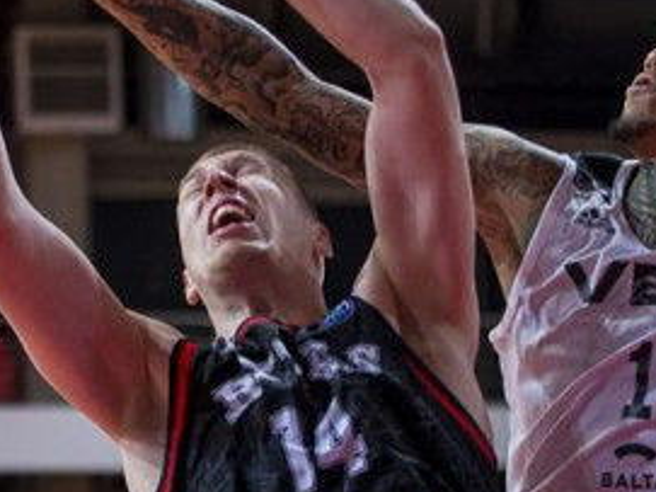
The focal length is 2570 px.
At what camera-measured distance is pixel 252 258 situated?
145 inches

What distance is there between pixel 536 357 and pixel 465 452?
0.70m

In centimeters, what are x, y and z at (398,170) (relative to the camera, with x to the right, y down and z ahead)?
(10, -10, 355)

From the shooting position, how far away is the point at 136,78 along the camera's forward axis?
1892 centimetres

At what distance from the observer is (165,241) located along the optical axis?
1923cm

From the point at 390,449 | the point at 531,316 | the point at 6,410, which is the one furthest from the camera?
the point at 6,410

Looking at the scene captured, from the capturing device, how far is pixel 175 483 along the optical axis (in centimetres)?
345

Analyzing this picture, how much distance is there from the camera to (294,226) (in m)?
3.75

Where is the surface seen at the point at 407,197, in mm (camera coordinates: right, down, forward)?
(110, -67, 3565)

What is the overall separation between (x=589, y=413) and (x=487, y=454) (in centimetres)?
58

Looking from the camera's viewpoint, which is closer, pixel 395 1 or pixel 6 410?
pixel 395 1

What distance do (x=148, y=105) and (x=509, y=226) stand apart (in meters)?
14.1

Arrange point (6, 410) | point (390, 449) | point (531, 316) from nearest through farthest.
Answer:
point (390, 449)
point (531, 316)
point (6, 410)

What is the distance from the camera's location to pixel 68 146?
730 inches

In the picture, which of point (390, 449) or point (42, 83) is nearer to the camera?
point (390, 449)

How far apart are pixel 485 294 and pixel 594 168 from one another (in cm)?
1478

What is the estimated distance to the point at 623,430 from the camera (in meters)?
3.98

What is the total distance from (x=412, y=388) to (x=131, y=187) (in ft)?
52.0

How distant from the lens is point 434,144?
3.53 metres

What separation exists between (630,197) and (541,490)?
53 cm

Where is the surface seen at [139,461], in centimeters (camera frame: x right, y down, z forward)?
(-26, 30, 357)

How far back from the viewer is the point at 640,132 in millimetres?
4226

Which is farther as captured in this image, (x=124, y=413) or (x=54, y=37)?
(x=54, y=37)
